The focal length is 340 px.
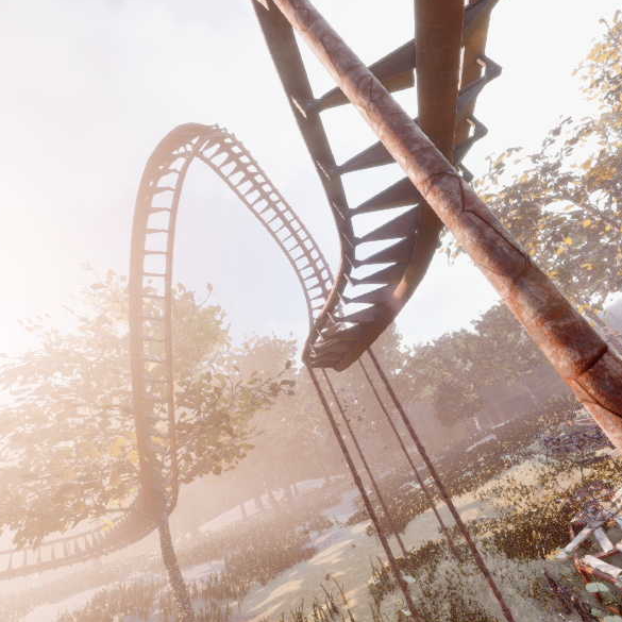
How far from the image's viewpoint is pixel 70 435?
17270mm

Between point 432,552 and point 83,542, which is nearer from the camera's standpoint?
point 432,552

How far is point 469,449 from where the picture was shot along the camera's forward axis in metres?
46.9

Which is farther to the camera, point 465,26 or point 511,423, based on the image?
point 511,423

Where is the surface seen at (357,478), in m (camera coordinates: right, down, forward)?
(1.33, 4.80, 9.93)

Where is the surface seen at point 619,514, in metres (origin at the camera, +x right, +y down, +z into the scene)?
(10.94, 7.19, 12.48)

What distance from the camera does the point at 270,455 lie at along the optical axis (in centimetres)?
6515

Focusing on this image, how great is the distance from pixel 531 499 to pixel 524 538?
18.3 feet

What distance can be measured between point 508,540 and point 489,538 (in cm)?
115

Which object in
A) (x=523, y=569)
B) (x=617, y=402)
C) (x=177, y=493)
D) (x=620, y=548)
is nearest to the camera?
(x=617, y=402)

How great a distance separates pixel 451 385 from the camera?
54.7 m

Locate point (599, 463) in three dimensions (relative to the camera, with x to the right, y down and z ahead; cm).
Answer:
(1758, 925, 2137)

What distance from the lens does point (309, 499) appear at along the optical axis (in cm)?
7881

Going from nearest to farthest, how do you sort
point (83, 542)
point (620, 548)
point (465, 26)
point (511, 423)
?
point (465, 26)
point (620, 548)
point (511, 423)
point (83, 542)

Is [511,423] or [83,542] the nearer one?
[511,423]

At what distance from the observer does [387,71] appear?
305 cm

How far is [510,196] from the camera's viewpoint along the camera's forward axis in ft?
112

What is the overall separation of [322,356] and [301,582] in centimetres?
1944

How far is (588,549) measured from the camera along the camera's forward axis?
12.4 metres

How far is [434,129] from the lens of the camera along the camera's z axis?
10.8ft

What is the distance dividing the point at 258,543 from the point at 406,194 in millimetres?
45052

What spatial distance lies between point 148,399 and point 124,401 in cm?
607

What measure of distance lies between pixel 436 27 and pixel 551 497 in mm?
24651
